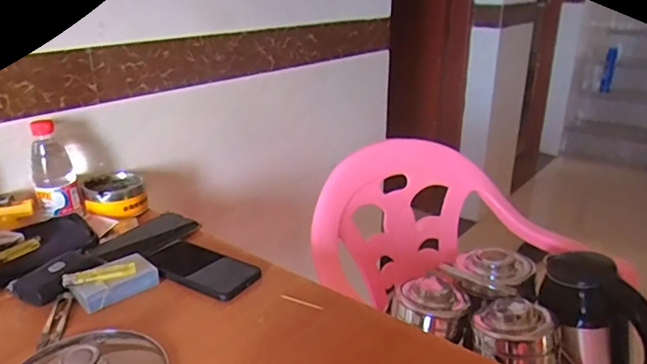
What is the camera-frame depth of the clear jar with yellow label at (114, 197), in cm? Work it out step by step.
Edges: (82, 195), (147, 195)
Physical size across the view ≈ 11.0 cm
Size in the image = 147 − 82 = 65 px
Focal length ≈ 510 px
Depth = focal length × physical size / size in the image = 510 × 11.0 / 65 = 86.3 cm
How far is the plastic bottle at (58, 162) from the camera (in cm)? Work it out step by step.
Edges: (42, 119), (62, 216)
Physical size across the view ≈ 15.3 cm
Size in the image = √((62 − 42)² + (216 − 119)²) = 99 px
Depth = focal length × physical size / size in the image = 510 × 15.3 / 99 = 78.8 cm
